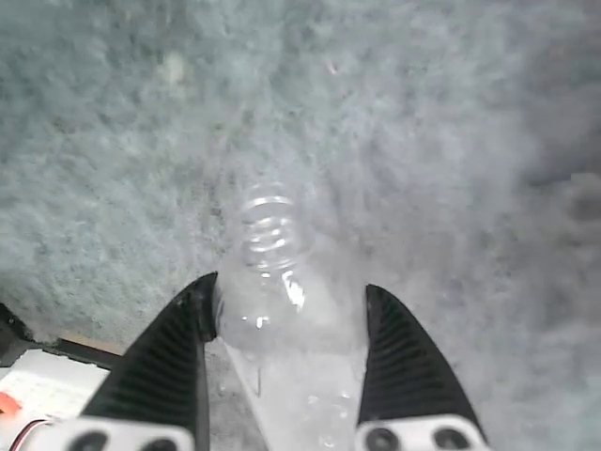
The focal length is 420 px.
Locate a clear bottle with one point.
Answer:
(273, 283)

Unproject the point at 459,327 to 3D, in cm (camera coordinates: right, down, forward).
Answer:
(6.3, 4.3, 17.9)

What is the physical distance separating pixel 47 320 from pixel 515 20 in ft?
0.771

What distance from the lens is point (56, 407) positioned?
22.8 centimetres

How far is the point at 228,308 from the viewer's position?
0.408 feet

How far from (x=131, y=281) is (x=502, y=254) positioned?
0.505ft

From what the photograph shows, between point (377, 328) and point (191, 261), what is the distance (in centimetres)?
9.6

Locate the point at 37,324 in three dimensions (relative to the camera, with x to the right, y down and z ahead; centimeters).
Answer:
(-13.9, 5.0, 21.6)

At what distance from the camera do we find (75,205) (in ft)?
0.551

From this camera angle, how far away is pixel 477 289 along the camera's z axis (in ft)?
0.544

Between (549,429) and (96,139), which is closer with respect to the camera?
(96,139)

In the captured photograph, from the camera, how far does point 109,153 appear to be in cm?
15.2

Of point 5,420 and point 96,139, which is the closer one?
point 96,139

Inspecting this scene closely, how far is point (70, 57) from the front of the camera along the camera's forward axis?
133 millimetres

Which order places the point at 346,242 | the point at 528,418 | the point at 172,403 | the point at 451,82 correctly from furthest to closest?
1. the point at 528,418
2. the point at 346,242
3. the point at 451,82
4. the point at 172,403

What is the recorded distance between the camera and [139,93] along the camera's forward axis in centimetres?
13.7

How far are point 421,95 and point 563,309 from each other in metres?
0.105

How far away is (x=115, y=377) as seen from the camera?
0.286ft
